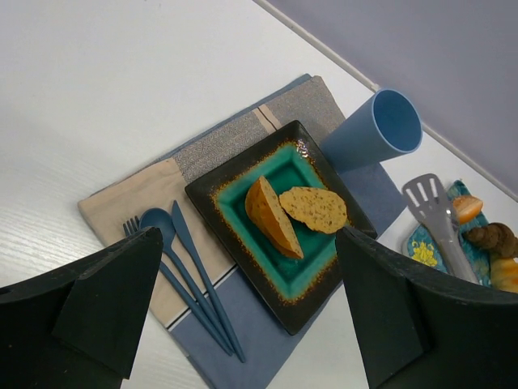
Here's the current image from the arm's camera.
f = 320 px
Prompt: I need the length of the bread seen at 275,221. Tell me briefly.
Response: The length of the bread seen at 275,221 is about 9.1 cm.

